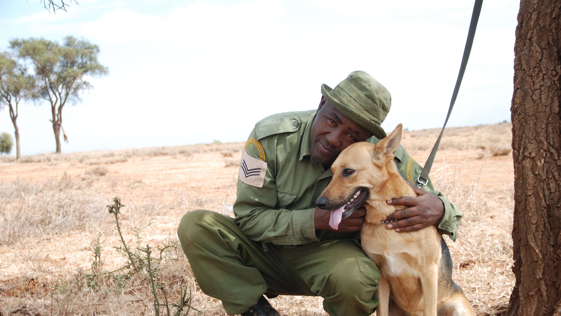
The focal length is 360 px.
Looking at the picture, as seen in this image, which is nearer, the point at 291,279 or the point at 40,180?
the point at 291,279

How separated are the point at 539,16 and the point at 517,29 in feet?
0.44

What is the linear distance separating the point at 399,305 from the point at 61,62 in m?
30.2

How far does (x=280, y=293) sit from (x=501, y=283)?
2095 mm

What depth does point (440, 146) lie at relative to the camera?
16531 mm

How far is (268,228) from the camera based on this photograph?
2.71 m

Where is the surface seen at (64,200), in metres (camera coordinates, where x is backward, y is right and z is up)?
(-6.02, -3.62, -0.71)

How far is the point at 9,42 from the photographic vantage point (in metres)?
25.2

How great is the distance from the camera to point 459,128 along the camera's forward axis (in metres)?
43.1

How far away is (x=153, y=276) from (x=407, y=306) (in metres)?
2.22

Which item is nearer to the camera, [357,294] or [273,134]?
[357,294]

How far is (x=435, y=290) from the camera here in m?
2.50

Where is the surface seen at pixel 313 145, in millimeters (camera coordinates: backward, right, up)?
(-2875, 267, 100)

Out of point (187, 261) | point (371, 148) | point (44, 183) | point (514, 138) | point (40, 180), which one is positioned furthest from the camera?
point (40, 180)

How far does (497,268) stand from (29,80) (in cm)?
3006

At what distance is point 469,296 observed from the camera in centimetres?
332

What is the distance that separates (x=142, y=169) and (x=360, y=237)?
39.7ft

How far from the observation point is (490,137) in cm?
1853

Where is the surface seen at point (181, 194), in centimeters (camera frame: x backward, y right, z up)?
(-749, -206, -76)

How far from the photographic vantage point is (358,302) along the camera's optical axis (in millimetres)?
2496

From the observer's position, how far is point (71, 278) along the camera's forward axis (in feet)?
11.8

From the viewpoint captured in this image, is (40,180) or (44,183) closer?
(44,183)

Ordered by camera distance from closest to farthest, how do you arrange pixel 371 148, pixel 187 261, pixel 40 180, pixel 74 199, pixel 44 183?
pixel 371 148, pixel 187 261, pixel 74 199, pixel 44 183, pixel 40 180
